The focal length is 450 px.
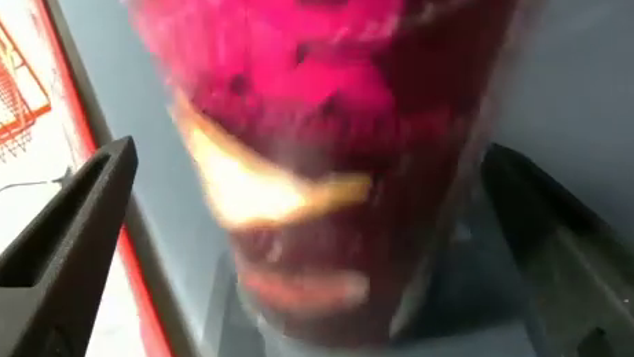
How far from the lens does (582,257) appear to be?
3.33 inches

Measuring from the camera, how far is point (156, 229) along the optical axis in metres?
0.190

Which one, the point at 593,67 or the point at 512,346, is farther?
the point at 593,67

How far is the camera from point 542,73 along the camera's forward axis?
250mm

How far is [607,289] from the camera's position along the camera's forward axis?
0.079 meters

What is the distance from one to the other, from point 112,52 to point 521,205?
253 millimetres

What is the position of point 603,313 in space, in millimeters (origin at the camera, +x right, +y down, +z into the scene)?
(47, 22, 79)

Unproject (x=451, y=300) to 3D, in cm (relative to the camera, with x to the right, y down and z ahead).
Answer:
(4.9, 4.5, 17.1)

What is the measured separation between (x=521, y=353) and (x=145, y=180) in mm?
168

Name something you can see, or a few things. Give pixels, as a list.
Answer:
- can (322, 127)

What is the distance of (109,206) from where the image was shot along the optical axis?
0.320 ft

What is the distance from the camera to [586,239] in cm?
8.9

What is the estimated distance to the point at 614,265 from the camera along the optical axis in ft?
0.273

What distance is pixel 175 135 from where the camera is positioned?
0.225 m

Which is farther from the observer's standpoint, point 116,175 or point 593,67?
point 593,67

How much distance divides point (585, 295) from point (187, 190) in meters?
0.161

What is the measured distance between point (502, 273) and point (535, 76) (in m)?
0.125

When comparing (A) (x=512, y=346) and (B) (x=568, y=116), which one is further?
(B) (x=568, y=116)
